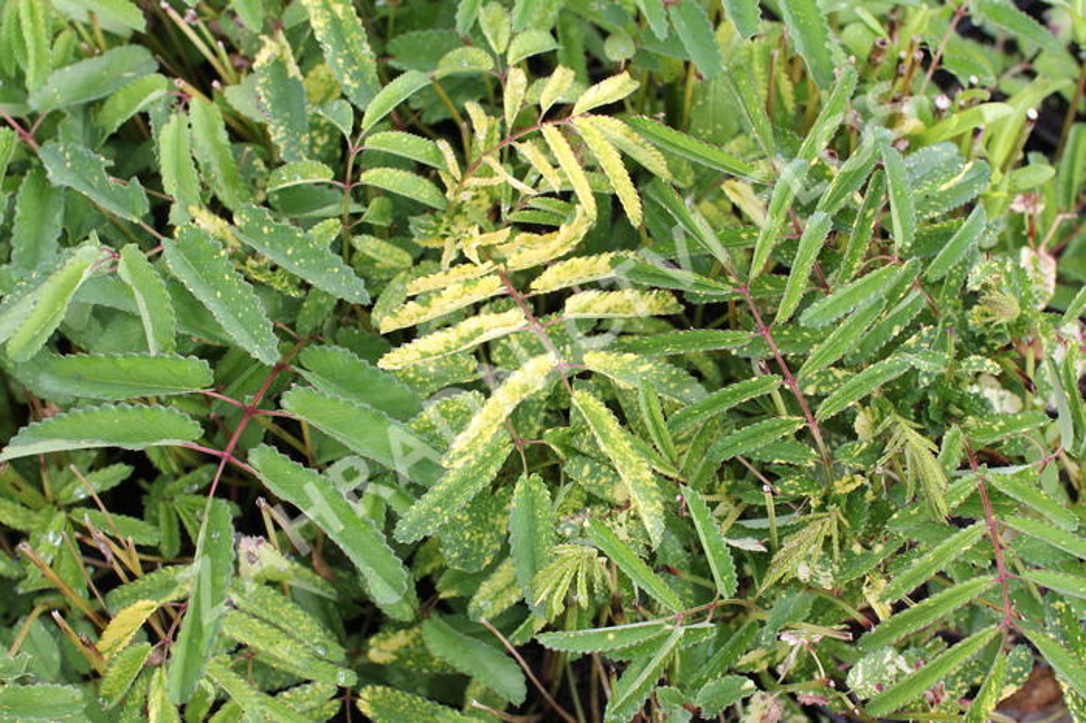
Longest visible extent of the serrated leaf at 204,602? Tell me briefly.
Around 6.1 centimeters, longest side.

